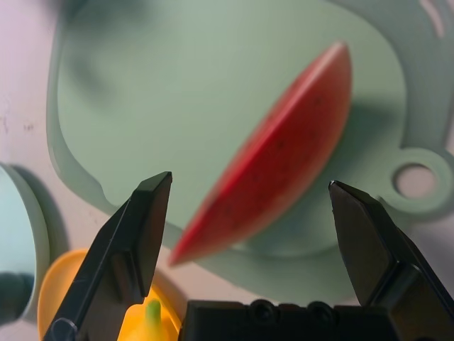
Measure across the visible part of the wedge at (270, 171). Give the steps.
True size ≈ 11.9 cm
Opposite edges: (206, 255), (350, 69)
Size in pixels = √((350 - 206)² + (255 - 69)²) = 235 px
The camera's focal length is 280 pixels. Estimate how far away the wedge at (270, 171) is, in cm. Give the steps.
Distance = focal length · true size / size in pixels = 280 · 11.9 / 235 = 14.2 cm
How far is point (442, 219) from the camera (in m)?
0.148
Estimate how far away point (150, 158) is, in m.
0.247
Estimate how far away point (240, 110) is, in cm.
20.2
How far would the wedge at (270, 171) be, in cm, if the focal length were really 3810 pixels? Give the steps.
Distance = focal length · true size / size in pixels = 3810 · 11.9 / 235 = 192.9 cm
